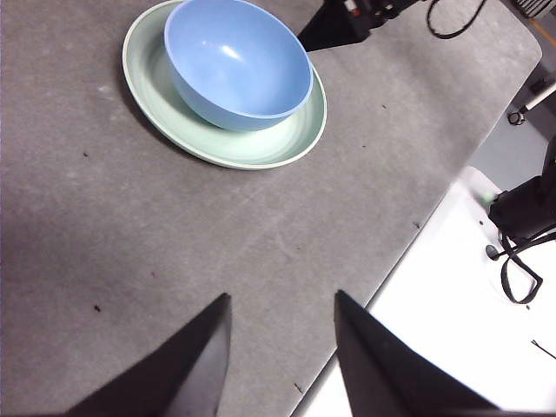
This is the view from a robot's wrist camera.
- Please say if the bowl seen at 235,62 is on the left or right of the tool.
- Left
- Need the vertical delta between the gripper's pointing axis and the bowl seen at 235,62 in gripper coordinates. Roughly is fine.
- 70 mm up
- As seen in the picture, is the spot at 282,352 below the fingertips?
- Yes
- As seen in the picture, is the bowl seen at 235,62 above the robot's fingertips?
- Yes
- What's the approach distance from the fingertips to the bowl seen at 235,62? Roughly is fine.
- 333 mm
